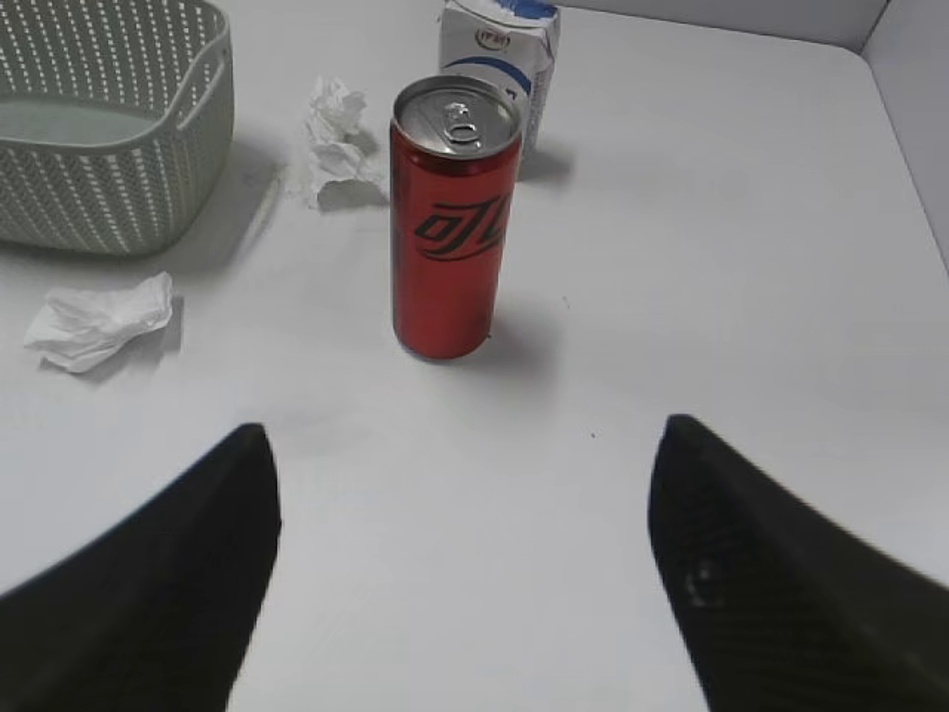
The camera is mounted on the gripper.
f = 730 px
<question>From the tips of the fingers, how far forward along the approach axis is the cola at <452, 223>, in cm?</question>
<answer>20.0 cm.</answer>
